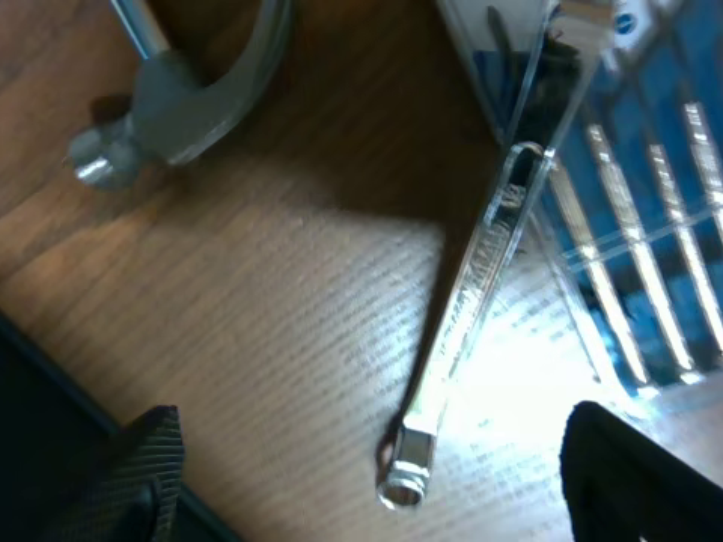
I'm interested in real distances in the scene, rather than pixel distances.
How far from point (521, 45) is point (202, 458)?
154 mm

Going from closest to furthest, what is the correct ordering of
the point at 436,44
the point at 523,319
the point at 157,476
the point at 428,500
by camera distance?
the point at 157,476 → the point at 436,44 → the point at 523,319 → the point at 428,500

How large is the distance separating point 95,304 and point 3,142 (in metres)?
0.052

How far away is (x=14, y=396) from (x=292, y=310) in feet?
0.289

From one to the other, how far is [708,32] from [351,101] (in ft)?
0.259

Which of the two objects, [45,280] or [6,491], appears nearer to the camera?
[6,491]

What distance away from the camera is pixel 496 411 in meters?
0.145

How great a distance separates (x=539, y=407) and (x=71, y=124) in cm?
15.3

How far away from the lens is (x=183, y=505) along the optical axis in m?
0.166

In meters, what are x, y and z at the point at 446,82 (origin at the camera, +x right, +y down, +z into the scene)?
(0.020, -0.045, 0.117)

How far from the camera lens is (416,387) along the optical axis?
0.142 metres

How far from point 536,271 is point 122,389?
0.133 meters

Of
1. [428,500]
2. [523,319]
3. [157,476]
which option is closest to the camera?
[157,476]

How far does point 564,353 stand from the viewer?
0.137 meters

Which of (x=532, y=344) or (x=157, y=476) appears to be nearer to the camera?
(x=157, y=476)

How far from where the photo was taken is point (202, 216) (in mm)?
134

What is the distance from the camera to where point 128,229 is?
13.8 cm

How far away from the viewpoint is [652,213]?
0.393ft

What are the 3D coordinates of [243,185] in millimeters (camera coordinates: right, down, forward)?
(-32, -23, 130)

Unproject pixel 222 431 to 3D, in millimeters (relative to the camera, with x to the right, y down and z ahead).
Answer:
(-46, 52, 158)

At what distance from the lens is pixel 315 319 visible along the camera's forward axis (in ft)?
0.464

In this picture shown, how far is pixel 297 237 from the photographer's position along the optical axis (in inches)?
5.25
